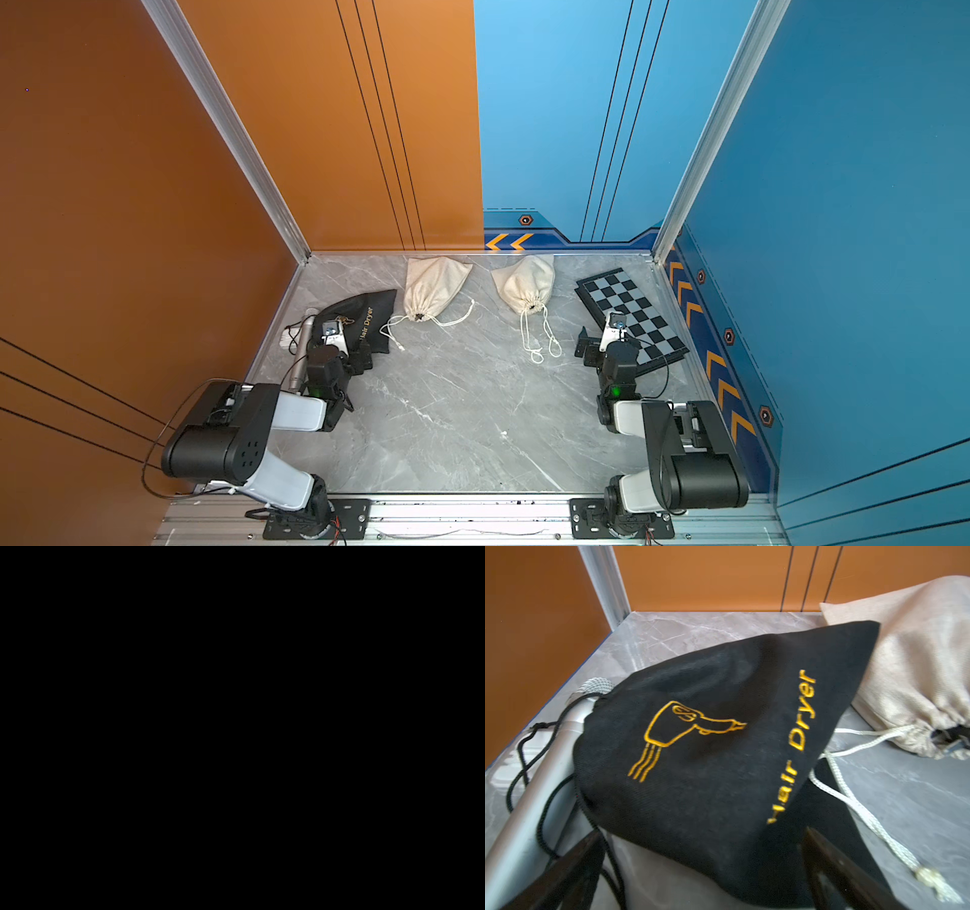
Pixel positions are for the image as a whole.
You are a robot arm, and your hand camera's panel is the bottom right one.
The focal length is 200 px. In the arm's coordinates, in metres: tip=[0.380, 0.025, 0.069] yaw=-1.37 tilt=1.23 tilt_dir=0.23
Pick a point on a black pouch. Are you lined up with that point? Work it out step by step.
Black pouch: at (717, 751)
Where the gripper would land, going straight down: (703, 840)
Error right in the picture: about 0.008 m
Error up in the picture: about 0.036 m
Picture right, in the arm's axes = (cos(yaw), sin(yaw)) = (cos(-1.37), sin(-1.37)) = (0.199, -0.980)
Picture up, in the arm's axes = (-sin(yaw), cos(yaw)) = (0.980, 0.199)
Move = error right * picture right + error up * picture up = 0.008 * (0.199, -0.980) + 0.036 * (0.980, 0.199) = (0.037, -0.001) m
New position = tip + move = (0.380, 0.025) + (0.037, -0.001) = (0.417, 0.024) m
Distance to move = sqrt(0.037^2 + (-0.001)^2) = 0.037 m
Lined up (within 0.02 m)? 0.037 >= 0.02, so no
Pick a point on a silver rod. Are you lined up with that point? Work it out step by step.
Silver rod: at (545, 781)
Where the gripper would land, going straight down: (703, 840)
Error right in the picture: about -0.114 m
Error up in the picture: about 0.043 m
Picture right, in the arm's axes = (cos(yaw), sin(yaw)) = (cos(-1.37), sin(-1.37)) = (0.199, -0.980)
Picture up, in the arm's axes = (-sin(yaw), cos(yaw)) = (0.980, 0.199)
Move = error right * picture right + error up * picture up = -0.114 * (0.199, -0.980) + 0.043 * (0.980, 0.199) = (0.019, 0.120) m
New position = tip + move = (0.380, 0.025) + (0.019, 0.120) = (0.399, 0.145) m
Distance to move = sqrt(0.019^2 + 0.120^2) = 0.121 m
Lined up (within 0.02 m)? 0.121 >= 0.02, so no
